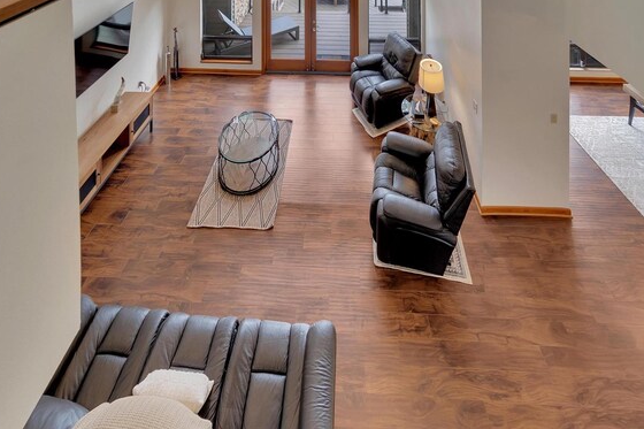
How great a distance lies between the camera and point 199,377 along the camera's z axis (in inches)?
107

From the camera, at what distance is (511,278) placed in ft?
16.2

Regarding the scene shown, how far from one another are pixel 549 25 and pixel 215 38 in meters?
6.74

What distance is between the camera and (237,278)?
4959mm

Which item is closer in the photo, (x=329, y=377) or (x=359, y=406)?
(x=329, y=377)

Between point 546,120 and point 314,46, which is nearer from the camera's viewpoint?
point 546,120

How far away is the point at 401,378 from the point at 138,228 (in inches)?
126

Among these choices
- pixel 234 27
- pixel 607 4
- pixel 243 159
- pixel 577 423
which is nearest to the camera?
pixel 577 423

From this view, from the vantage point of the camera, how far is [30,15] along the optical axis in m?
0.92

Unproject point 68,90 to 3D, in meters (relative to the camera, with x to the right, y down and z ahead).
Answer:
(-0.48, -0.23, 1.06)

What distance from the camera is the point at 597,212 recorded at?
235 inches

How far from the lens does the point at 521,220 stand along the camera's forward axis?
19.2ft

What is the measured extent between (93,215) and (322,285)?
268 cm

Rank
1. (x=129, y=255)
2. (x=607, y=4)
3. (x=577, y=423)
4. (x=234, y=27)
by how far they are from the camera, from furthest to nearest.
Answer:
(x=234, y=27), (x=129, y=255), (x=607, y=4), (x=577, y=423)

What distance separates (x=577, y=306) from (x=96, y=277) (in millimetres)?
4090

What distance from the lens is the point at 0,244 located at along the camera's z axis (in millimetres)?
861

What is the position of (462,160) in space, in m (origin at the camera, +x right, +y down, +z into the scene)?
(1.18, -0.45, 4.67)

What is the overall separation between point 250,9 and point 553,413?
892 cm

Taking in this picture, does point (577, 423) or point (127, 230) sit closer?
point (577, 423)

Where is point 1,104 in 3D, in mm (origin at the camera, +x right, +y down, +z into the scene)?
(-473, -163, 838)

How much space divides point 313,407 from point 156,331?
1.09 meters

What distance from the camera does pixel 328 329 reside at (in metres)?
3.25

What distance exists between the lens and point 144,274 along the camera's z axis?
5006mm
